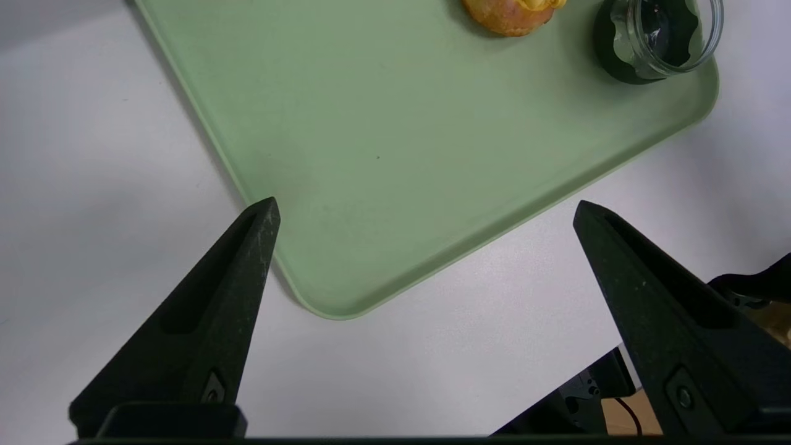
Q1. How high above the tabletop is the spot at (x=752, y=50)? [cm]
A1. about 0.0 centimeters

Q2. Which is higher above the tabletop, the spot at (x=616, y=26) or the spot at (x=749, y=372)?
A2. the spot at (x=749, y=372)

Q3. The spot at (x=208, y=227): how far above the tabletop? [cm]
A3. about 0.0 centimeters

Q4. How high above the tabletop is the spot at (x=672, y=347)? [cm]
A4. about 20.4 centimeters

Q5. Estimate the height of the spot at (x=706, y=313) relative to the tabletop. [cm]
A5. about 20.5 centimeters

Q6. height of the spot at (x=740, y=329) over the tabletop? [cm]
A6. about 21.1 centimeters

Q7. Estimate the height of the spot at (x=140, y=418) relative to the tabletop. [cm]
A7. about 20.0 centimeters

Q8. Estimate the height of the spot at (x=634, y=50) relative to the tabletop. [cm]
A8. about 4.5 centimeters

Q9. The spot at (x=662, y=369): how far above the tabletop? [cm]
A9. about 20.1 centimeters

